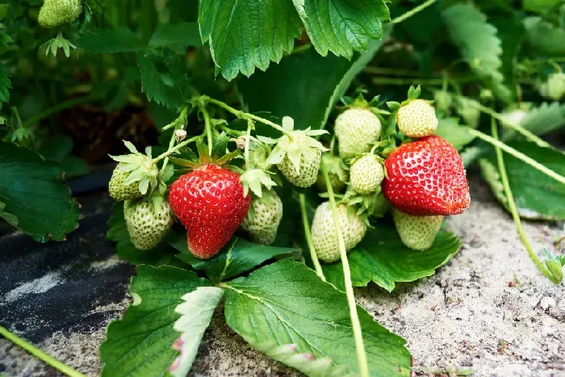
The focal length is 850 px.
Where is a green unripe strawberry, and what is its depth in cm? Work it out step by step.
Pixel: (330, 233)
Edges: (315, 253), (353, 209)
Apparent size = sqrt((353 - 315)^2 + (253 - 209)^2) = 58 px
True size ≈ 2.7 cm
Depth = focal length * true size / apparent size = 850 * 2.7 / 58 = 39.6 cm
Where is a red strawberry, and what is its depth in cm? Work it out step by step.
Pixel: (209, 207)
Edges: (208, 257), (210, 164)
Apparent size = sqrt((210 - 208)^2 + (257 - 164)^2) = 93 px
True size ≈ 4.0 cm
Depth = focal length * true size / apparent size = 850 * 4.0 / 93 = 36.6 cm
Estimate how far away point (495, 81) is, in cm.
47.1
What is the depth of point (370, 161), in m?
0.385
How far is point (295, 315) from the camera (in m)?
0.356
